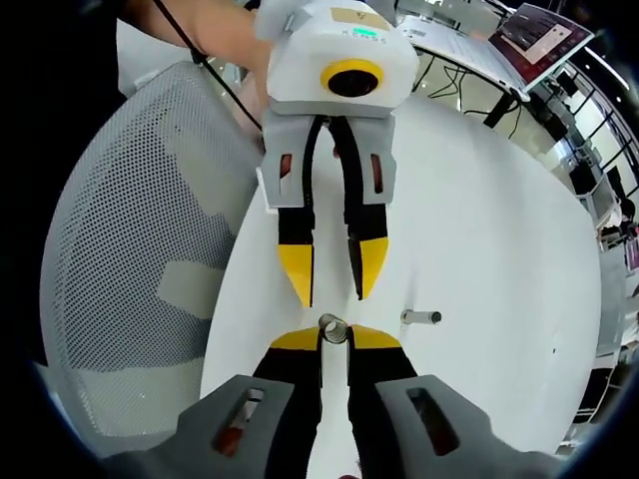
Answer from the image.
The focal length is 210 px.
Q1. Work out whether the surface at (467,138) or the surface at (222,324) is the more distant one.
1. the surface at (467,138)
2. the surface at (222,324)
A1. 1. the surface at (467,138)

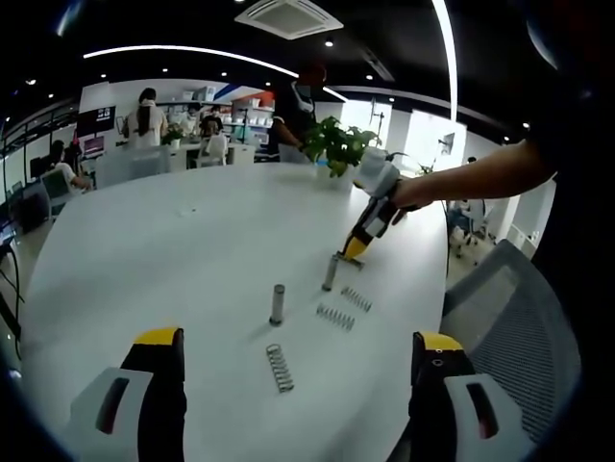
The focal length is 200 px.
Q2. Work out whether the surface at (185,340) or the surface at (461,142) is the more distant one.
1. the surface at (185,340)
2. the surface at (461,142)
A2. 2. the surface at (461,142)

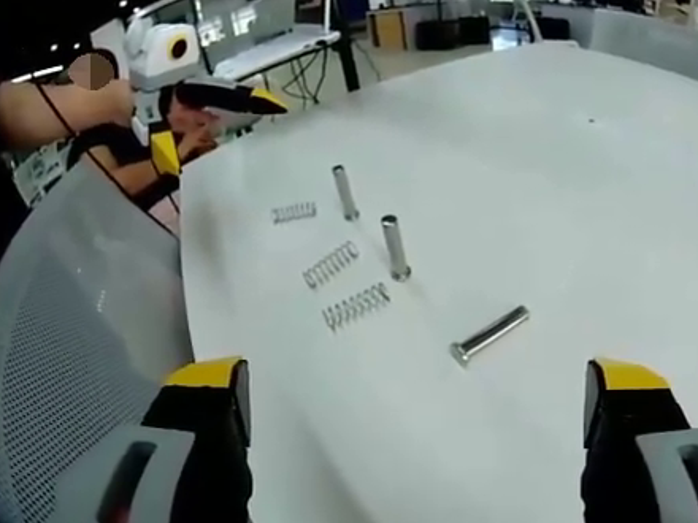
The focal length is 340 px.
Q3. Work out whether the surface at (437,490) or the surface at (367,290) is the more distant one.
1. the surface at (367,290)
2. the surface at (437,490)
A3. 1. the surface at (367,290)

